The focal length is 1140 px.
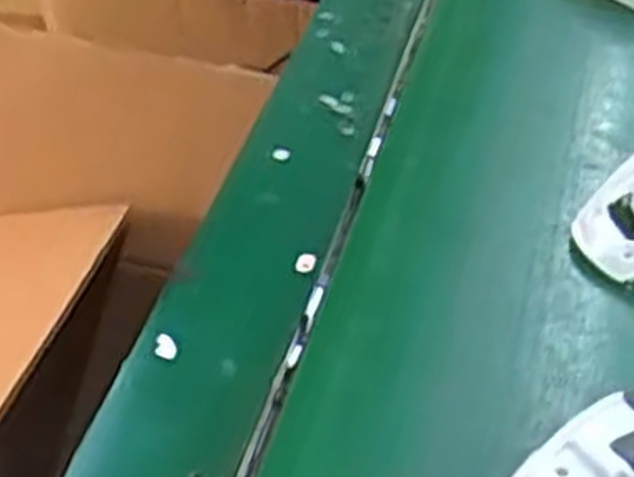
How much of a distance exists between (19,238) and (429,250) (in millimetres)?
557

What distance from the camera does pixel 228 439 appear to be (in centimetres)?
35.0

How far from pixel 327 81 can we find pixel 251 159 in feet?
0.210

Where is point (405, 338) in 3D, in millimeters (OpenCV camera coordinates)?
(31, 35, 400)

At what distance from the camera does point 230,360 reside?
0.375m

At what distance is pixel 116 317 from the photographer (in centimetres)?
93.2

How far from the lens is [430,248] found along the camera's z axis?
43.7 centimetres

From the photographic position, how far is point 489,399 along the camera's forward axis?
36.5 centimetres

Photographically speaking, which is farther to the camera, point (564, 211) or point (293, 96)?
point (293, 96)

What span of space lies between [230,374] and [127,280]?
1.818 ft

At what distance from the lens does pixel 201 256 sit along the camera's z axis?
0.412m

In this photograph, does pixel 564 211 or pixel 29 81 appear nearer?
pixel 564 211

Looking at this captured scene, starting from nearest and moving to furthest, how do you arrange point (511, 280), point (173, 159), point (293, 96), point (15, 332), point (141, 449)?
point (141, 449)
point (511, 280)
point (293, 96)
point (173, 159)
point (15, 332)

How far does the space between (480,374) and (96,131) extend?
554 millimetres

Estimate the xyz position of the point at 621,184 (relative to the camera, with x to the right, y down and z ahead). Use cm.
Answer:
(11.4, -2.0, 42.2)

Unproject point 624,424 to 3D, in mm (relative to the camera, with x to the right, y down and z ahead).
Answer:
(88, 53, 319)

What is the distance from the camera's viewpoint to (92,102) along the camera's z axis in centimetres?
85.8

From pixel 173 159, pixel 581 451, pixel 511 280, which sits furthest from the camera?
pixel 173 159

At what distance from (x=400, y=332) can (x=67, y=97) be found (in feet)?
1.735

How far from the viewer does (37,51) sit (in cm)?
85.1

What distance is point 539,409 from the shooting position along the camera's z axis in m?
0.361

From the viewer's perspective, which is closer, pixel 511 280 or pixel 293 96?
pixel 511 280

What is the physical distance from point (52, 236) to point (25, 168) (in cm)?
5.7
